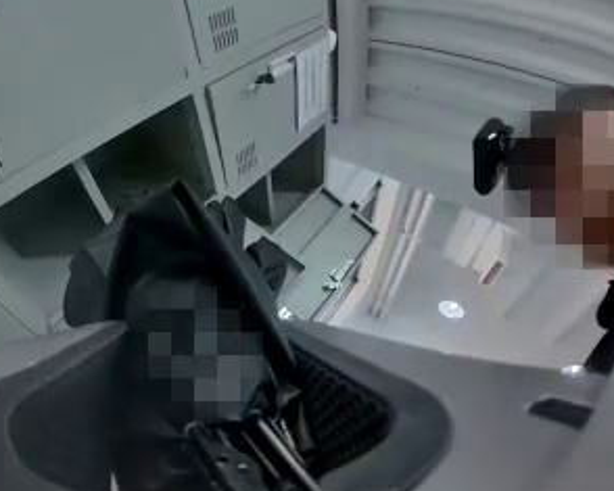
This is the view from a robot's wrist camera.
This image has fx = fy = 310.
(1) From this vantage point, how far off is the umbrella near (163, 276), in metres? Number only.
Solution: 0.105
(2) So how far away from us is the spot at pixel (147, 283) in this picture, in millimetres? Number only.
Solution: 104
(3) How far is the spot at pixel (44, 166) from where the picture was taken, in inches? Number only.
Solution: 12.4
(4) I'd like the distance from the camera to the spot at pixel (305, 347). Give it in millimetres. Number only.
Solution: 103
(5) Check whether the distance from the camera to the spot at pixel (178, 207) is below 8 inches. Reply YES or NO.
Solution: YES
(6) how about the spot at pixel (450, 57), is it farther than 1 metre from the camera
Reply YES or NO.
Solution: YES
